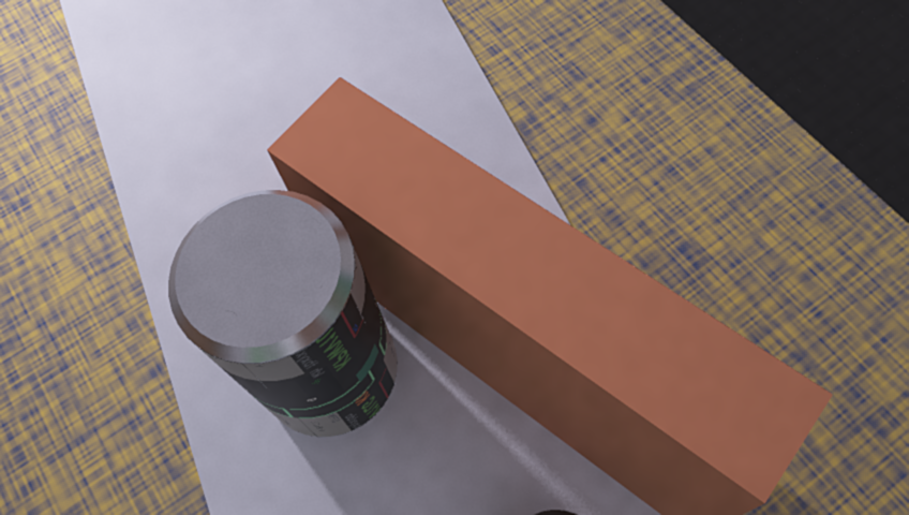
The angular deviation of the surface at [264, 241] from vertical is 90°.
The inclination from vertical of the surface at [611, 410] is 0°.
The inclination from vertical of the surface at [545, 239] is 90°.
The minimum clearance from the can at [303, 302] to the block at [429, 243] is 0.3 inches.
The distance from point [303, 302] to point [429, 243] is 2.0 inches.
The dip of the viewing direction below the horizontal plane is 65°.
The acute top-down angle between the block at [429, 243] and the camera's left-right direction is 39°.
